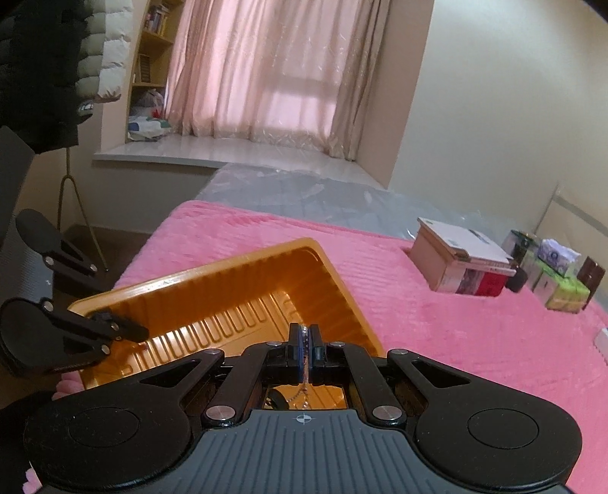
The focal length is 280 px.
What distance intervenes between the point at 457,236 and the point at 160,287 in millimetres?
616

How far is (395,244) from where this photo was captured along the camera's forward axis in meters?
0.72

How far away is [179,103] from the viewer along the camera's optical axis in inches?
63.11

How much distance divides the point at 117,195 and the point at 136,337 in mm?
1379

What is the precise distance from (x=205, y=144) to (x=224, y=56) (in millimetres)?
715

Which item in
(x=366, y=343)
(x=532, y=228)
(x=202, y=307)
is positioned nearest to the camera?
(x=202, y=307)

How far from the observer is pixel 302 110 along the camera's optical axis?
175.8 centimetres

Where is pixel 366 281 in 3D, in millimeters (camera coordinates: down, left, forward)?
(34, -119, 526)

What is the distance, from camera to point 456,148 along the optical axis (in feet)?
3.91

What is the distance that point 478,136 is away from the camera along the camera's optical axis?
1.16 meters

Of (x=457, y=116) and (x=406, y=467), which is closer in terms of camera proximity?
(x=406, y=467)

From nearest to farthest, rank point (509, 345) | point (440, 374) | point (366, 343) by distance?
point (440, 374), point (366, 343), point (509, 345)

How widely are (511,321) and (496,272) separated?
12.0 cm

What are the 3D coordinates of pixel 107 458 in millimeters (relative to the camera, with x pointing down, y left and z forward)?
(37, 37, 35)

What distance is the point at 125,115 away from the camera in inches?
46.88

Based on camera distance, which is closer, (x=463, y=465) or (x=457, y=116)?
(x=463, y=465)

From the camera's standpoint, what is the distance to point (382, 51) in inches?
57.98

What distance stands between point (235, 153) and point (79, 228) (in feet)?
3.44

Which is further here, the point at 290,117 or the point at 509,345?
the point at 290,117

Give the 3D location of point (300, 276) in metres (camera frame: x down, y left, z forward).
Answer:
(0.015, 0.003, 0.321)

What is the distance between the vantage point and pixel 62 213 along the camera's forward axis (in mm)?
1134

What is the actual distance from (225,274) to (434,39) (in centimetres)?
143.3

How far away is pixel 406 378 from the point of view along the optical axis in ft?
0.24
